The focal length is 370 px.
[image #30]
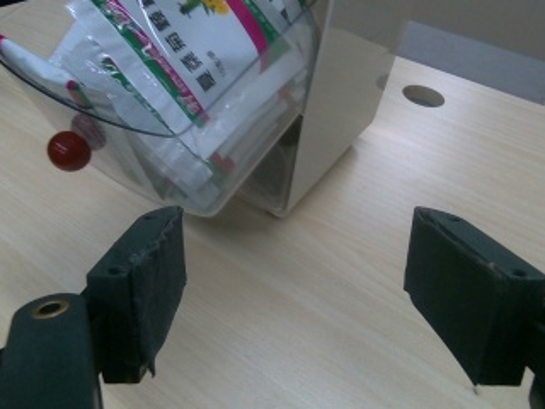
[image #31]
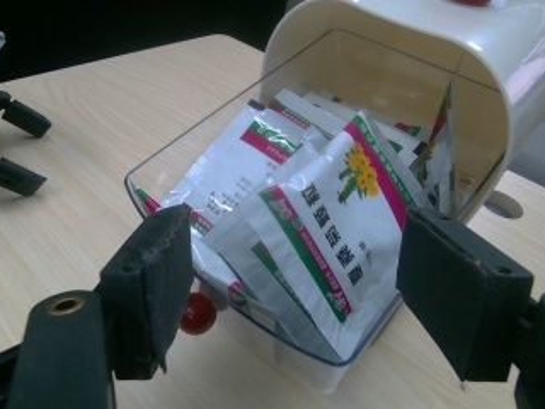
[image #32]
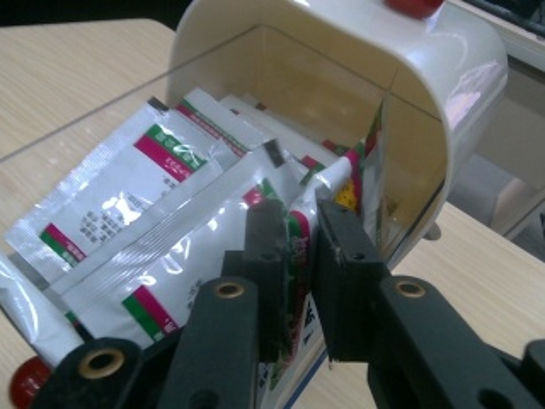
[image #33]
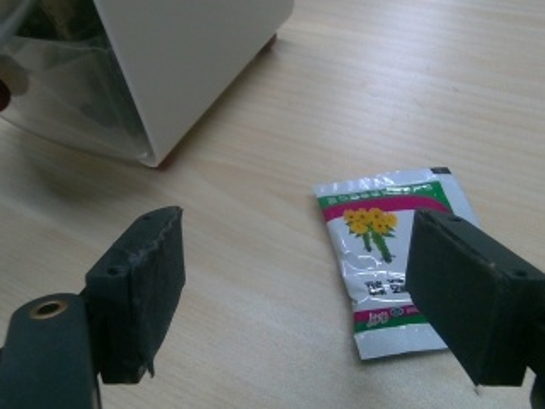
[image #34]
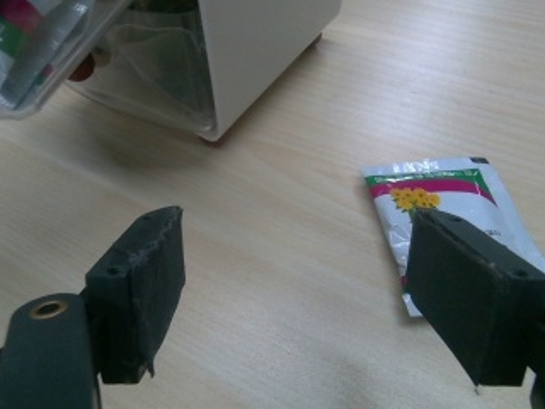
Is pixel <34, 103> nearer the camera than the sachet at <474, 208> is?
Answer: yep
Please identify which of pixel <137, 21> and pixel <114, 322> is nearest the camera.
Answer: pixel <114, 322>
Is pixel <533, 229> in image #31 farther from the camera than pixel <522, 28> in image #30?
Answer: nope
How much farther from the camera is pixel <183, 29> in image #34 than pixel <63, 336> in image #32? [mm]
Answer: 59mm
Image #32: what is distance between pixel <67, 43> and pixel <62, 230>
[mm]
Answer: 438mm
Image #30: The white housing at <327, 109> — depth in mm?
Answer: 226mm
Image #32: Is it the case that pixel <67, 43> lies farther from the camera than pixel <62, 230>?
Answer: yep
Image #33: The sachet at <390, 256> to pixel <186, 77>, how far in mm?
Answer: 118mm
